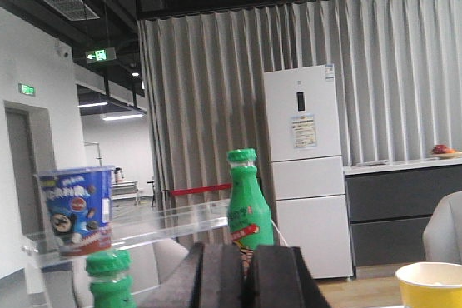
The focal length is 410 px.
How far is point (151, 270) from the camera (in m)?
1.585
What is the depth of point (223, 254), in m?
0.109
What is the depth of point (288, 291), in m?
0.091
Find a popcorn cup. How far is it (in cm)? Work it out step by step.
Position in the image: (77, 193)
Endpoints: (75, 168), (82, 254)
Apparent size = √((82 − 75)² + (254 − 168)²) = 86 px
True size ≈ 10.9 cm
Distance = focal length × true size ÷ apparent size = 410 × 10.9 ÷ 86 = 52.0 cm
